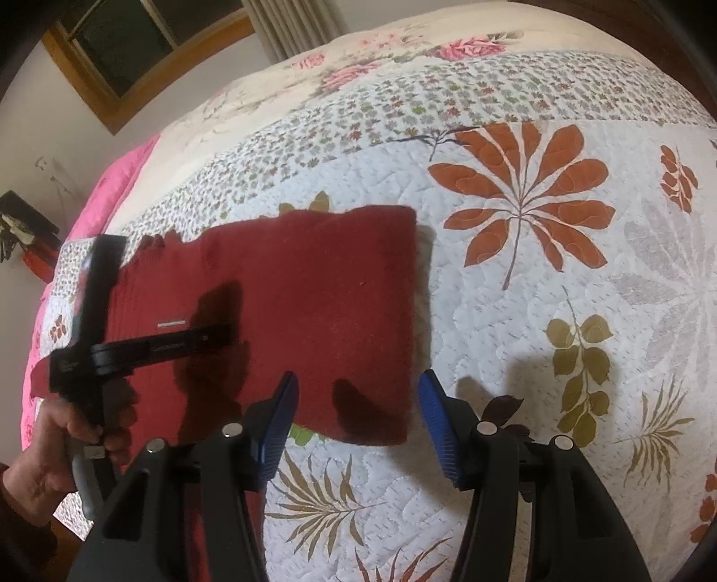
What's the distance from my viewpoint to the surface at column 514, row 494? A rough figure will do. ~5 centimeters
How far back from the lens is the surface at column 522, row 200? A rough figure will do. ~17 centimeters
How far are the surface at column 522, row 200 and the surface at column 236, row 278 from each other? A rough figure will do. ~26 centimeters
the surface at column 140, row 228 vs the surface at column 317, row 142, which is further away The surface at column 140, row 228
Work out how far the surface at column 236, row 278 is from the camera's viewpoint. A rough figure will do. ~25 centimeters
